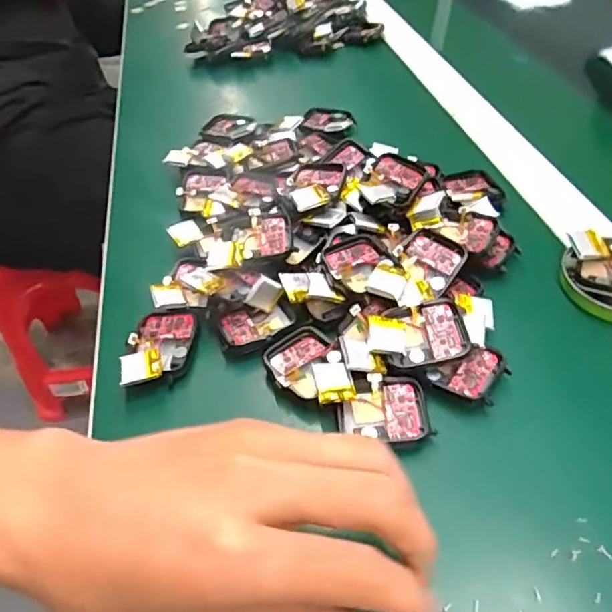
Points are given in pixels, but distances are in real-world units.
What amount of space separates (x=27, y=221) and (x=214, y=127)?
46.0 centimetres

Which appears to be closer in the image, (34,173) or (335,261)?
(335,261)

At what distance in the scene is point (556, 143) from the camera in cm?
118.3

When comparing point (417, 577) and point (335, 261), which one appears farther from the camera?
point (335, 261)

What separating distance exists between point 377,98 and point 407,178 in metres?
0.243

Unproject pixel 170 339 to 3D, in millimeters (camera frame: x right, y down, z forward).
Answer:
(-78, 19, 308)

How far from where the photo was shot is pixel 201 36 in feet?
1.978

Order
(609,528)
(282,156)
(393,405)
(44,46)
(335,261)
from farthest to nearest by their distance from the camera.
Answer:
(44,46)
(282,156)
(335,261)
(393,405)
(609,528)

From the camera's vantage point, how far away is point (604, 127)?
1176mm

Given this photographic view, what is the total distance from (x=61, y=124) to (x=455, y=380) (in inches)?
27.24

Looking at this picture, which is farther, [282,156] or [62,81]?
[62,81]

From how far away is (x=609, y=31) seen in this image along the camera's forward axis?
1.074 m

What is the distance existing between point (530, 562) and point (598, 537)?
0.030 metres

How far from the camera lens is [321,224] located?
337mm

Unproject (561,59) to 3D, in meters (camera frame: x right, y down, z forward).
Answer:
(0.541, -0.521, 1.137)

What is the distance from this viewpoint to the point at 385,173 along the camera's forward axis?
0.363m

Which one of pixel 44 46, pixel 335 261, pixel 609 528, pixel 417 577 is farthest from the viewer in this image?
pixel 44 46

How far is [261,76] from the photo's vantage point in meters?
0.579

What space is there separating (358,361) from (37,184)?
67.5 cm

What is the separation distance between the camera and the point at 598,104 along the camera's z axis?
3.870 feet

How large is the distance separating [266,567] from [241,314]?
18.1 cm

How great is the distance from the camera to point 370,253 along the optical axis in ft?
1.041

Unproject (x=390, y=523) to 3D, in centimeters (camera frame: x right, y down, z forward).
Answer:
(2.7, 7.0, 17.3)
